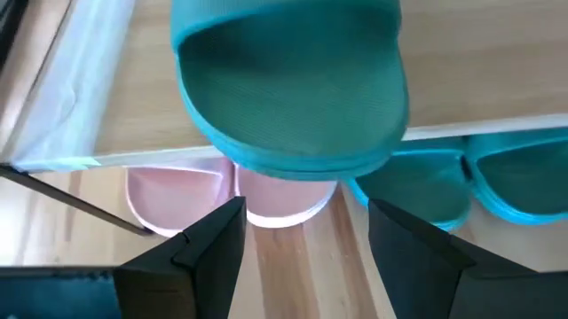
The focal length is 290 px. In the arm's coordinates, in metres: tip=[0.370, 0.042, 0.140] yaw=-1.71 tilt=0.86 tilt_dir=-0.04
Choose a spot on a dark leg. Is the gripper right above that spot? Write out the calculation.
Dark leg: pixel (19, 177)
Where the gripper would land: (320, 270)
Gap right in the image: about -0.149 m
Gap up in the image: about 0.028 m
Image right, in the arm's axes = (cos(yaw), sin(yaw)) = (cos(-1.71), sin(-1.71)) = (-0.139, -0.990)
Image up, in the arm's axes = (-sin(yaw), cos(yaw)) = (0.990, -0.139)
Move = gap right * image right + gap up * image up = -0.149 * (-0.139, -0.990) + 0.028 * (0.990, -0.139) = (0.048, 0.144) m
Goal = tip + move = (0.370, 0.042) + (0.048, 0.144) = (0.418, 0.186) m
Distance to move = sqrt(0.048^2 + 0.144^2) = 0.152 m
Lined up (within 0.02 m)? 0.152 >= 0.02, so no
